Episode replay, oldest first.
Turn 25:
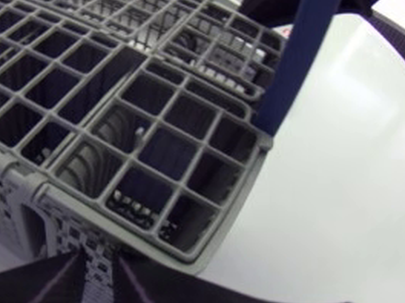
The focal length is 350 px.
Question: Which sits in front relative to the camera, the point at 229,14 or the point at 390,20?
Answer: The point at 229,14.

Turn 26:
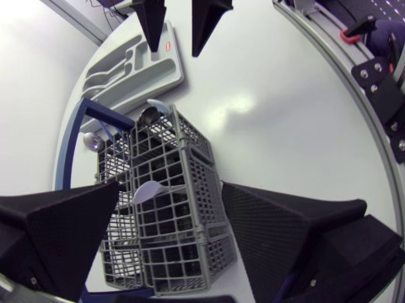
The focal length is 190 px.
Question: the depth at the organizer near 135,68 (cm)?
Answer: 43.4 centimeters.

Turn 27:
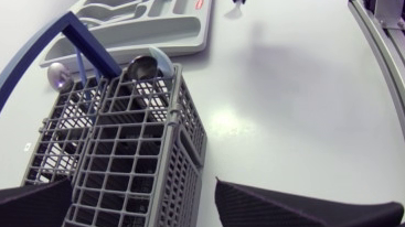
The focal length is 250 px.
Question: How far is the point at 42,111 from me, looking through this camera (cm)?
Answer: 43.9 centimeters.

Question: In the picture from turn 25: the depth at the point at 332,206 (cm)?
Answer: 30.9 centimeters.

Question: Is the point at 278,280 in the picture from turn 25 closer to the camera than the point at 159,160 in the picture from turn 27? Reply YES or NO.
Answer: NO.

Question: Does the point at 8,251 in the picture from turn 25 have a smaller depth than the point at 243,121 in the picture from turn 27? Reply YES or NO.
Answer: YES.

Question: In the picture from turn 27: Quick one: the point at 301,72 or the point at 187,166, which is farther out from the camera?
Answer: The point at 301,72.

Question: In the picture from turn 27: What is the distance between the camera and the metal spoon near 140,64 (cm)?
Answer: 20.3 centimeters.

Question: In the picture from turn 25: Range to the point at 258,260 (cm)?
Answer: 24.2 centimeters.

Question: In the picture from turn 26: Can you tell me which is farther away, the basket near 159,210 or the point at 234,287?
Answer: The point at 234,287.

